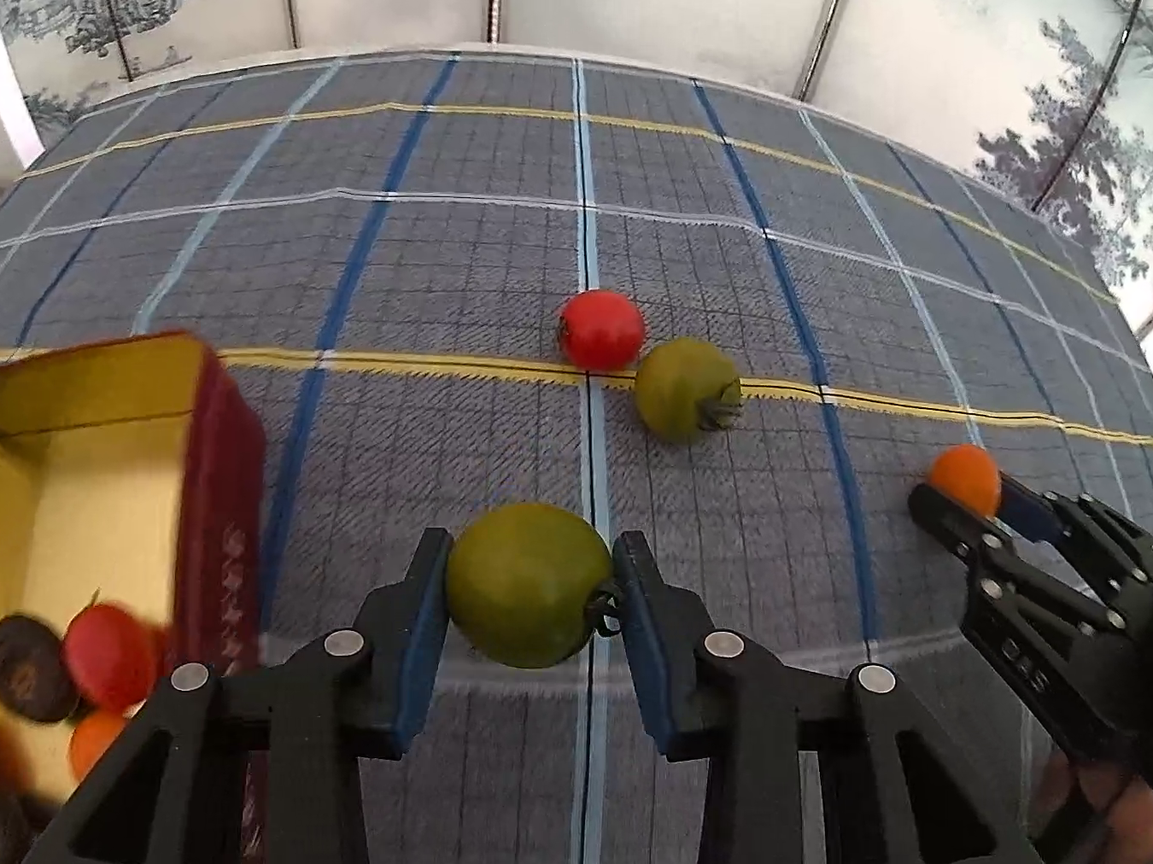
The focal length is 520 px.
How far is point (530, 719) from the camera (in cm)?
13.0
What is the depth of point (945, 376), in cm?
21.5
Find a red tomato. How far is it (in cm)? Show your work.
Location: (602, 332)
Edges: (558, 330), (645, 330)
Apparent size = 645 - 558 = 87 px
Physical size ~ 3.1 cm
Depth = focal length * physical size / apparent size = 520 * 3.1 / 87 = 18.5 cm
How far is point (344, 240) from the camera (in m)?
0.230
